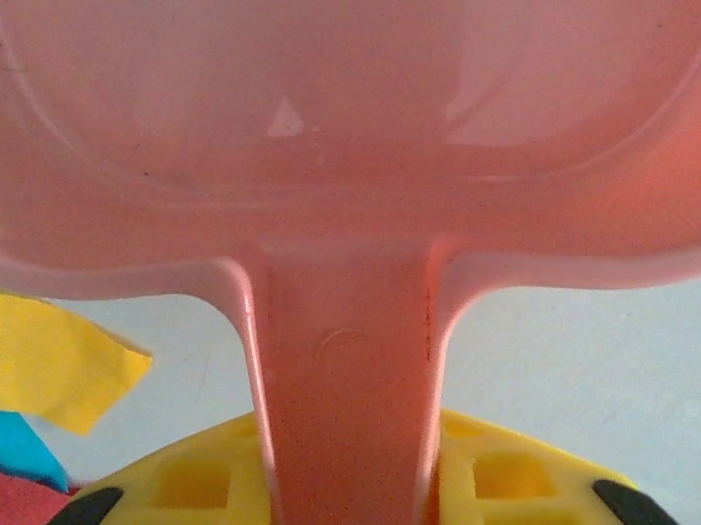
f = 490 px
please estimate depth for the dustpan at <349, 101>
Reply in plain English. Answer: The dustpan at <349, 101> appears at a camera distance of 3.5 in.
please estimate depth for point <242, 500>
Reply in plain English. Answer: Point <242, 500> appears at a camera distance of 2.5 in.
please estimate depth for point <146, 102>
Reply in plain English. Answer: Point <146, 102> appears at a camera distance of 3.5 in.
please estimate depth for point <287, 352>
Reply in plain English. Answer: Point <287, 352> appears at a camera distance of 2.5 in.
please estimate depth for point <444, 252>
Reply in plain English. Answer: Point <444, 252> appears at a camera distance of 2.4 in.
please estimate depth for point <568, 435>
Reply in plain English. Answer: Point <568, 435> appears at a camera distance of 6.7 in.
